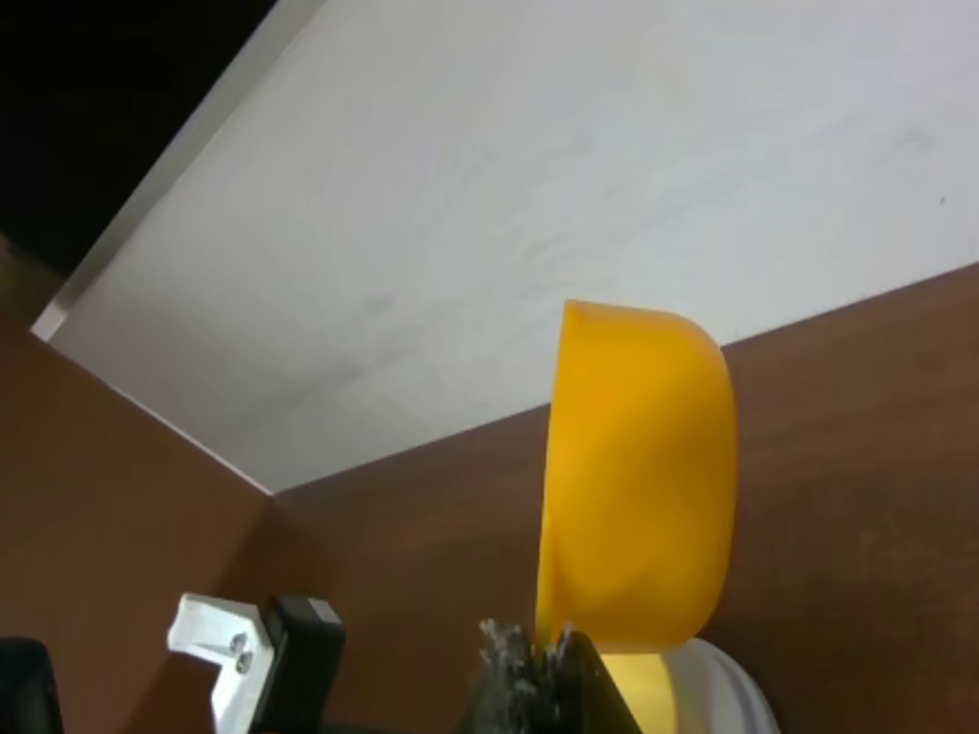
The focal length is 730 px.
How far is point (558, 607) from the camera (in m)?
0.105
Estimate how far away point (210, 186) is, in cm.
63.3
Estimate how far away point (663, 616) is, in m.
0.107
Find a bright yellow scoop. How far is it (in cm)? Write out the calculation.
Location: (641, 460)
Endpoints: (548, 473), (735, 487)
Apparent size = √((735 - 548)² + (487 - 473)²) = 188 px
Physical size ≈ 2.9 cm
Depth = focal length × physical size / apparent size = 730 × 2.9 / 188 = 11.3 cm
